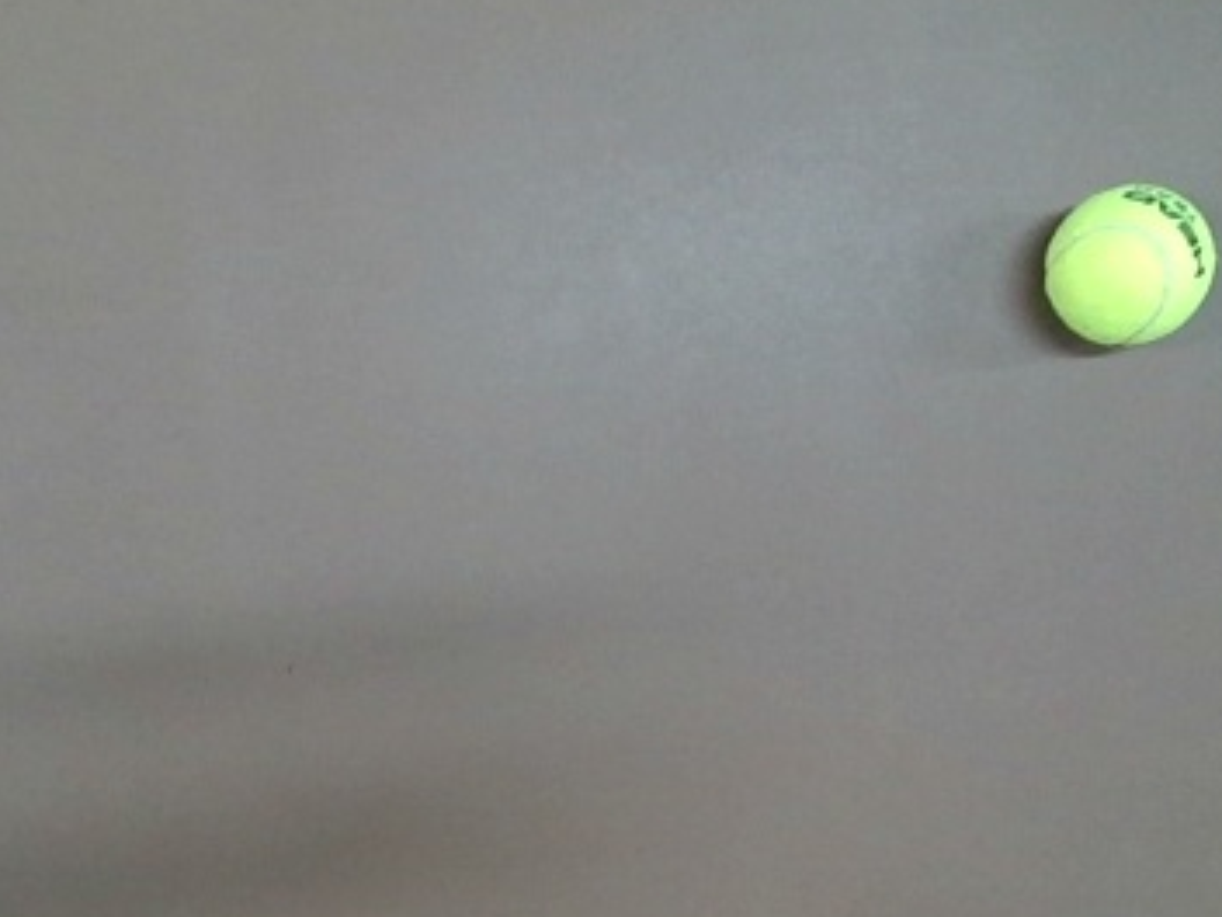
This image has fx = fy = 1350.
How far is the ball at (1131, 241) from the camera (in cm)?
54.8
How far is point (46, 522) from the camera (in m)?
0.632
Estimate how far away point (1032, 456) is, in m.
0.618
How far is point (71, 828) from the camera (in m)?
0.656
